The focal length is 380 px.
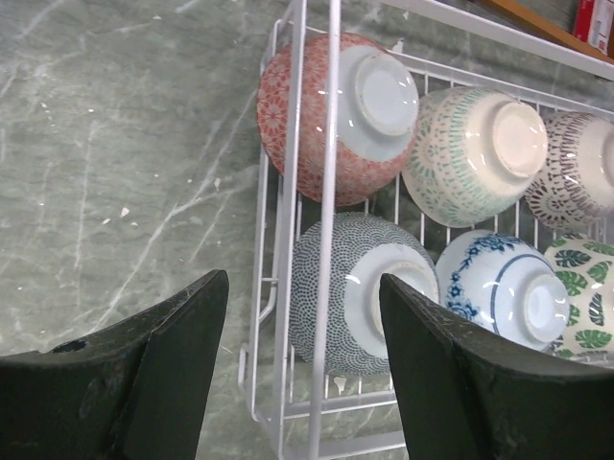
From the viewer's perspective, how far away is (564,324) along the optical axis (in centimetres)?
26.9

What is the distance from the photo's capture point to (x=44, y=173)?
0.787ft

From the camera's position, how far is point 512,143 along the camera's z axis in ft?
0.843

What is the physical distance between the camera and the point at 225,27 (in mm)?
289

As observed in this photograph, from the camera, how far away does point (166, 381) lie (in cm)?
9.1

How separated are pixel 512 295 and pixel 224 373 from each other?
0.215m

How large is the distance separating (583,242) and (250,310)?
12.11 inches

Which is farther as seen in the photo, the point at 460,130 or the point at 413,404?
the point at 460,130

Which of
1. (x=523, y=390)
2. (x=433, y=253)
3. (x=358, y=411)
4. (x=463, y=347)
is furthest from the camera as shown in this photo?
(x=433, y=253)

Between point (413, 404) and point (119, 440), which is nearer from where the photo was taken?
point (119, 440)

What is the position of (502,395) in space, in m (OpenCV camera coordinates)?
(0.032, 0.027, 0.061)

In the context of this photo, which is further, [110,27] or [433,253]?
[433,253]

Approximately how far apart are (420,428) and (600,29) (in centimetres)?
54.2

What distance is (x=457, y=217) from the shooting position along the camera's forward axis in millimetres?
286

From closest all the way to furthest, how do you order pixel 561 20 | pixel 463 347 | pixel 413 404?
1. pixel 463 347
2. pixel 413 404
3. pixel 561 20

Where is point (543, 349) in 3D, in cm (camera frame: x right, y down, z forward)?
(17.4, 8.6, 27.3)

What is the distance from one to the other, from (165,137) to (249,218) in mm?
84

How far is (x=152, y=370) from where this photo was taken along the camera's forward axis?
0.083 m

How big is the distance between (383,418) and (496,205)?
0.668 feet

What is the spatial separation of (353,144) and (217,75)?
0.446ft

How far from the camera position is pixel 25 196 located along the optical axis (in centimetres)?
23.5

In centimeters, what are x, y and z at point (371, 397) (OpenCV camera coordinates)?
(5.7, 14.2, 32.3)

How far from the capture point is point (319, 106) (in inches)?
8.25
